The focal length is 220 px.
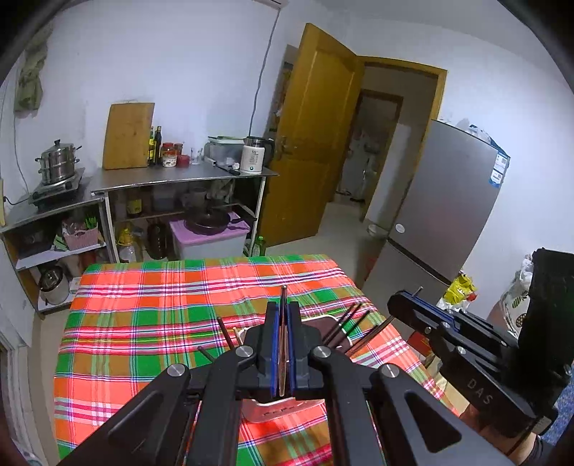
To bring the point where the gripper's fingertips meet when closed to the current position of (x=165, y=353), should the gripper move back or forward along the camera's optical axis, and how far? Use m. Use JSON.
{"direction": "forward", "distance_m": 0.190}

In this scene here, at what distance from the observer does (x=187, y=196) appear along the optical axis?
4.786ft

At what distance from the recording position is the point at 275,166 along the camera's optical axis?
5.111ft

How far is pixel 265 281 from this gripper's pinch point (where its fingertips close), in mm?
442

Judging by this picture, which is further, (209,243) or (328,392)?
(209,243)

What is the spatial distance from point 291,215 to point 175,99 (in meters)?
1.38

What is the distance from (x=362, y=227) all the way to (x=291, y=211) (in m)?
1.50

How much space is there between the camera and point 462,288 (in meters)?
1.06

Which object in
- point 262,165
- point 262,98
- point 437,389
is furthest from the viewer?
point 262,98

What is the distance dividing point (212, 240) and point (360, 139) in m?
3.28

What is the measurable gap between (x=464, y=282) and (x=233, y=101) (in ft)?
6.80

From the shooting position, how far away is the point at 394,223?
1.19 meters

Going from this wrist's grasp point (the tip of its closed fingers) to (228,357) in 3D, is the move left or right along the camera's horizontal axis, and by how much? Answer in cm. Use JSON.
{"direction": "left", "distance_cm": 2.1}

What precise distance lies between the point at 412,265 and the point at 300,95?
1.39 meters

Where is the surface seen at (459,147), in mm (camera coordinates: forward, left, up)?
(766, -894, 528)

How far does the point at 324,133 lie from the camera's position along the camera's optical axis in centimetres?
167.3

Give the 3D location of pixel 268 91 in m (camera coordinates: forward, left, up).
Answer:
(1.485, 0.133, 1.327)

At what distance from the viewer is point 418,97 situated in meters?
1.97

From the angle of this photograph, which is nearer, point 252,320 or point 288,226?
point 252,320

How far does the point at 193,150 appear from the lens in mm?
1380

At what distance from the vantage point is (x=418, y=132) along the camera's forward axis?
2.16 meters

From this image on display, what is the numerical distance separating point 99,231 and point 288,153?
1.39 meters

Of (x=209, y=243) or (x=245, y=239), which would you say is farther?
(x=245, y=239)

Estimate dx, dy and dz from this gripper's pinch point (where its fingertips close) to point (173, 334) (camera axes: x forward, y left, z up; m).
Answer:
(0.226, 0.208, -0.122)

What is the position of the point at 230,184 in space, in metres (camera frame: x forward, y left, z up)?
(1.627, 0.416, 0.513)

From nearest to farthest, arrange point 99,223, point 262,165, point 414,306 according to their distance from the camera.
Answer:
point 414,306, point 99,223, point 262,165

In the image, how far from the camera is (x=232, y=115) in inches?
56.76
